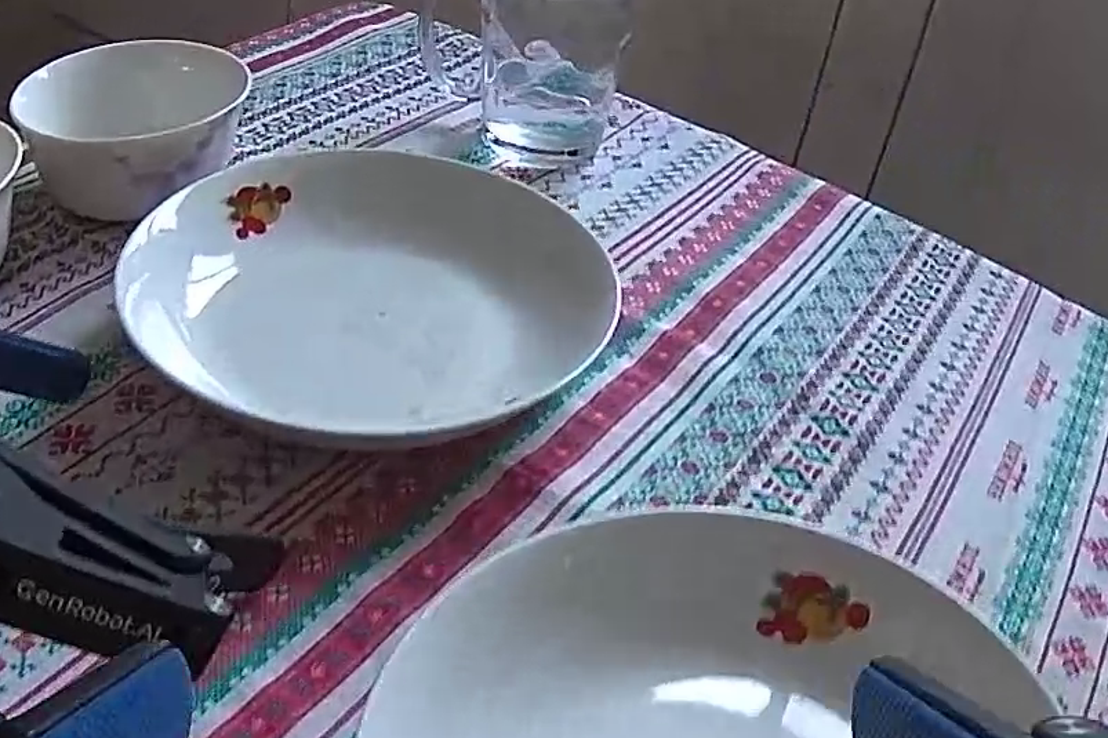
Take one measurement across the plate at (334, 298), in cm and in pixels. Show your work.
True span ≈ 17.6 cm
Opposite edges: (116, 298), (618, 298)
Span in the image = 618 − 116 = 502 px
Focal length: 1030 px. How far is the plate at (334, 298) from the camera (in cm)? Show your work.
Depth = focal length × true span ÷ span in the image = 1030 × 17.6 ÷ 502 = 36.1 cm
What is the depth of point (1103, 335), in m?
0.452
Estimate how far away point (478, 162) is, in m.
0.495
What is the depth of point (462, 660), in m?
0.249
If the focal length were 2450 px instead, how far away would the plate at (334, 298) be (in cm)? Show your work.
Depth = focal length × true span ÷ span in the image = 2450 × 17.6 ÷ 502 = 85.9 cm
